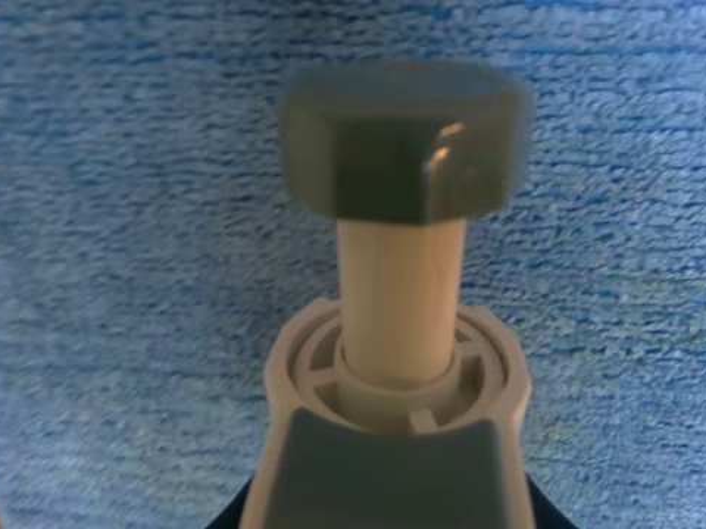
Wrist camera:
Locate a grey plunger cap with one point. If it isn't there, say "can't see it".
(403, 147)
